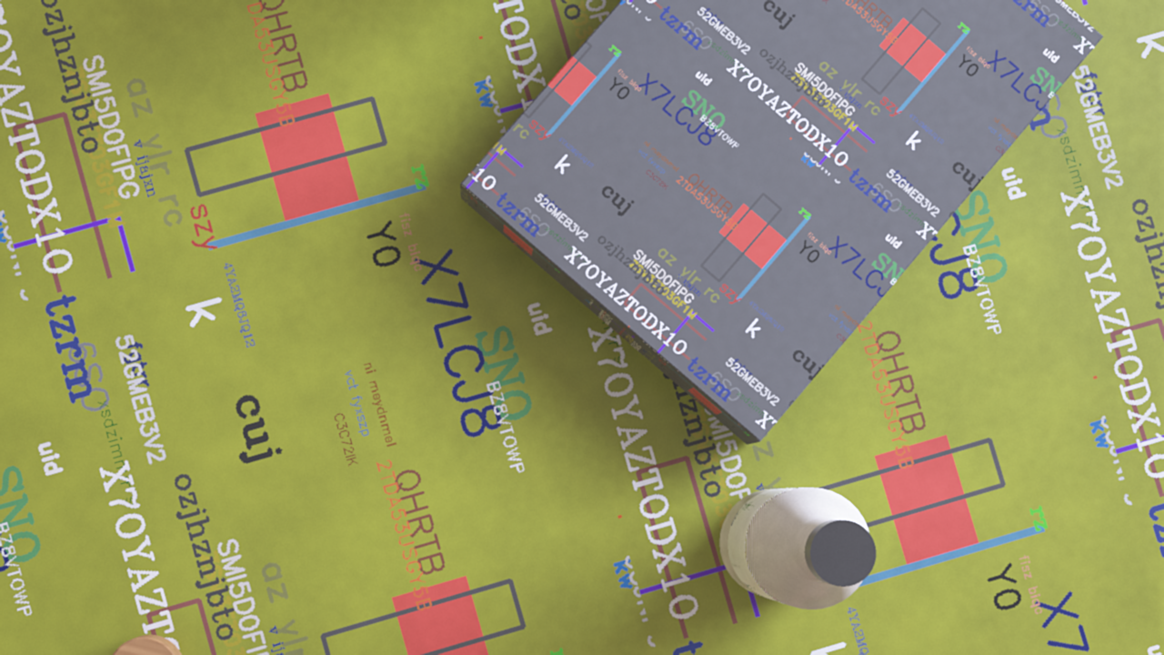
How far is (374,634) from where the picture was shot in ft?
3.88

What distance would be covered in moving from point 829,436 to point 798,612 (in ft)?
0.33

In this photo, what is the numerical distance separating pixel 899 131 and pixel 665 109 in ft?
0.42

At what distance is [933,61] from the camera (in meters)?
1.16

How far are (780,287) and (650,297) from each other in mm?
70

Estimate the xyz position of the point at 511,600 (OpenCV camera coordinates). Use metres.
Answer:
(-0.039, 0.151, 1.187)

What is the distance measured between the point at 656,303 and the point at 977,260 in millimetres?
198

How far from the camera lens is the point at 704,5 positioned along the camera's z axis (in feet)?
3.81

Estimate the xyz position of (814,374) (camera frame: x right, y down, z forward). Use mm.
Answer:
(124, 25, 1147)

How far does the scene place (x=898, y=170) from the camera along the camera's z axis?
45.58 inches

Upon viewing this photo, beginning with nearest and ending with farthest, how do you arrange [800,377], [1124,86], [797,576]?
[797,576] < [800,377] < [1124,86]

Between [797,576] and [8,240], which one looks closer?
[797,576]

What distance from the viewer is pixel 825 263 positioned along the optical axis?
115.2cm

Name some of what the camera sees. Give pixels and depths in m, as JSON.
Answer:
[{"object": "box", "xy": [764, 170], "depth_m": 1.154}]

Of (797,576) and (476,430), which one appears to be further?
(476,430)

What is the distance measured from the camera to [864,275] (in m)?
1.15

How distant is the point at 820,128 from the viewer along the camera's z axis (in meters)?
1.16

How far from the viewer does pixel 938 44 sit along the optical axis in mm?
1164
